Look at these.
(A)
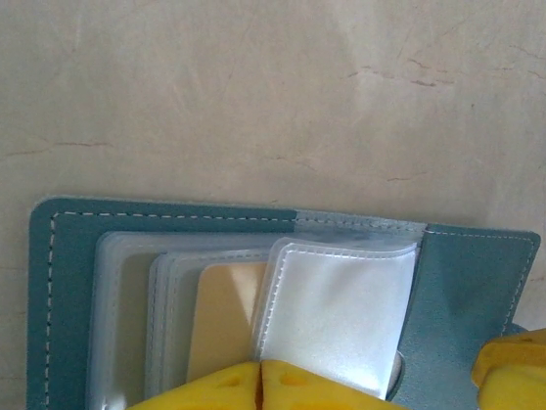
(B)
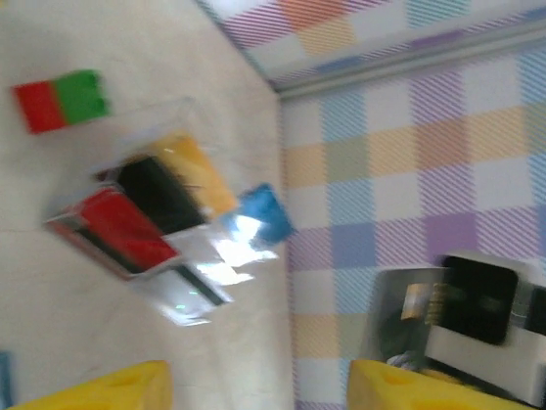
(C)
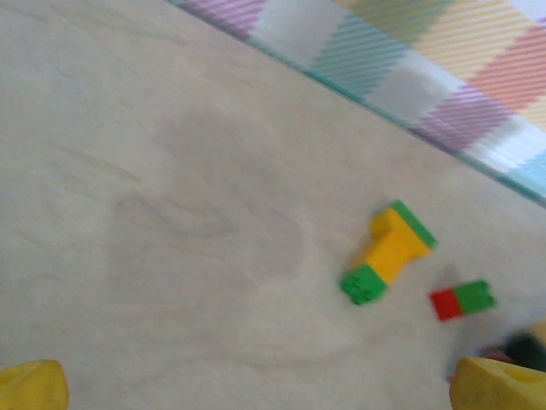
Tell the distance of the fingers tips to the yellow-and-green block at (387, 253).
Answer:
31.5 centimeters
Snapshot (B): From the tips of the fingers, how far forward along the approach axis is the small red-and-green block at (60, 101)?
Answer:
21.0 centimeters
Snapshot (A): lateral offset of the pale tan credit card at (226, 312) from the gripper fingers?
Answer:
0.7 centimeters left
